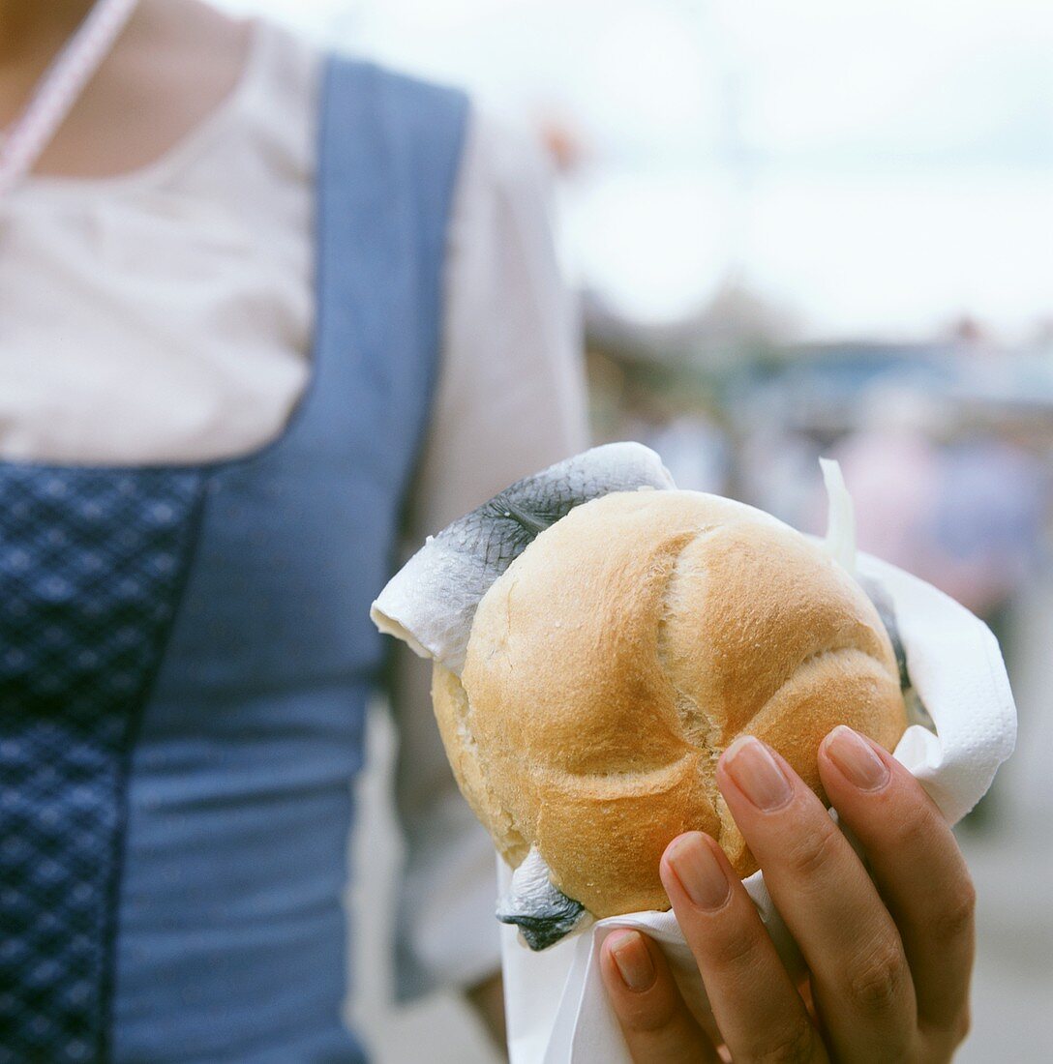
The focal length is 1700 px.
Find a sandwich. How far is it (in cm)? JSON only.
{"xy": [631, 669], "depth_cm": 35.2}
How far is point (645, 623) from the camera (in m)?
0.354
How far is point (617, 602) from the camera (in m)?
0.353
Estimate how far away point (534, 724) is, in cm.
35.4
